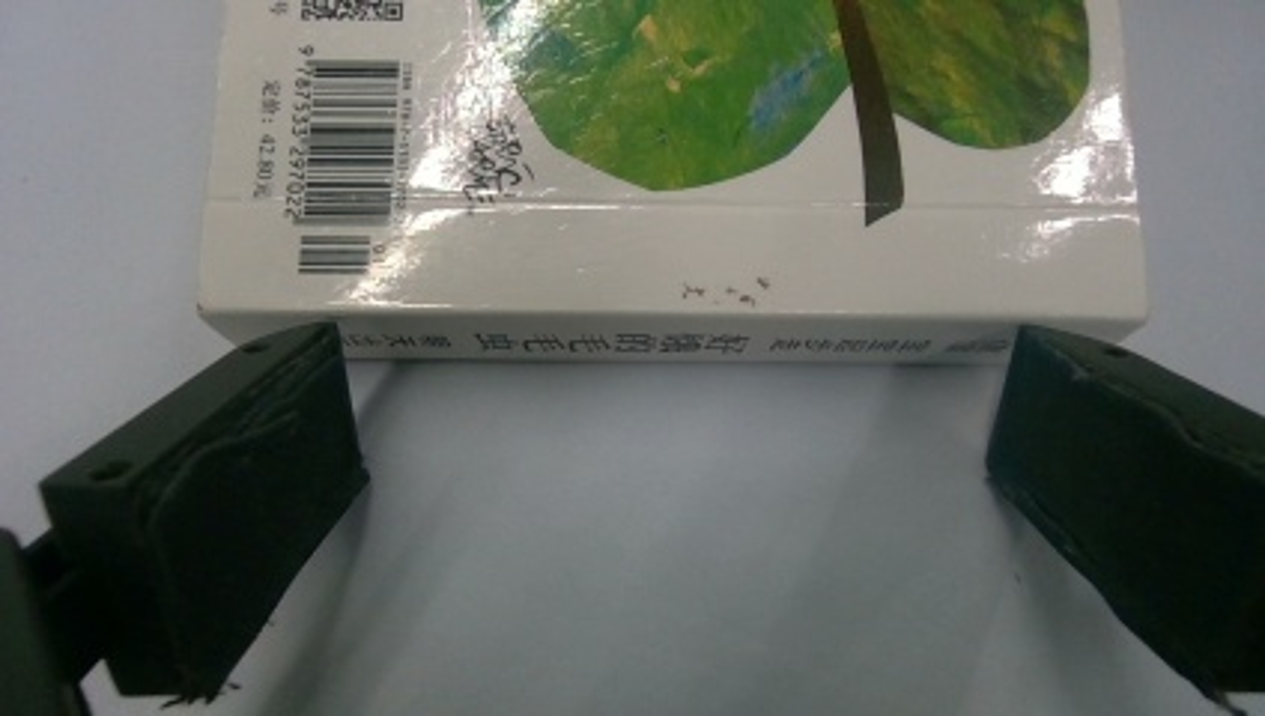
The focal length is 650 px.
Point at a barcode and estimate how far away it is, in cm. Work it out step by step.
Position in the image: (350, 141)
Edge pixels: (343, 226), (353, 62)
Apparent span = √((353 − 343)² + (226 − 62)²) = 164 px
True span ≈ 2.3 cm
Depth = focal length × true span / apparent span = 650 × 2.3 / 164 = 9.1 cm
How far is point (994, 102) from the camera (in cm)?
8.5
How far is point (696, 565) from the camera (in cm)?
8.7
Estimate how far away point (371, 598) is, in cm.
8.5
